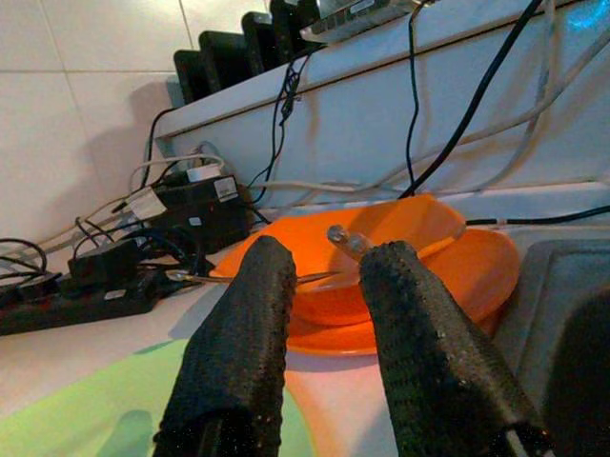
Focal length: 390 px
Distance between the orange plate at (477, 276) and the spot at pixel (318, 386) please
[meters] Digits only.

0.149

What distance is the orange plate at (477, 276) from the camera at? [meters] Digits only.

0.289

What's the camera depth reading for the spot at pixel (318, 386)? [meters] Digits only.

0.226

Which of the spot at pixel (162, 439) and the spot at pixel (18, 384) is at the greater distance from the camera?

spot at pixel (18, 384)

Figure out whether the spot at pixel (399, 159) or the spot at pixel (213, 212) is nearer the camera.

spot at pixel (399, 159)

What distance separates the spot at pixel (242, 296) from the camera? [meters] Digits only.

0.075

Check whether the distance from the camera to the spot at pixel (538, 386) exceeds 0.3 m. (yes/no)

No.

